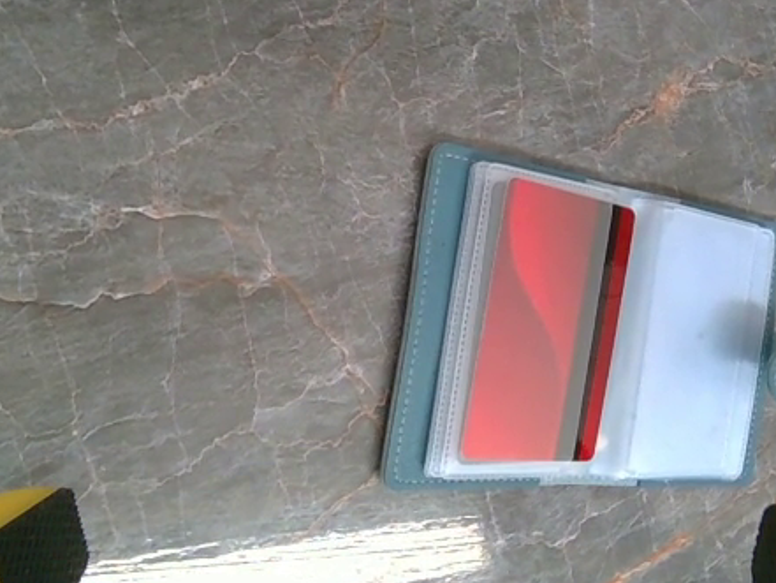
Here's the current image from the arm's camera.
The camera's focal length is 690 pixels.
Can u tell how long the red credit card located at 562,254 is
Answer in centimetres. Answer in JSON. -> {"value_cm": 8.6}
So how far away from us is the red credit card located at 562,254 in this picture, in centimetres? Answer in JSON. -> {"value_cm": 21.9}
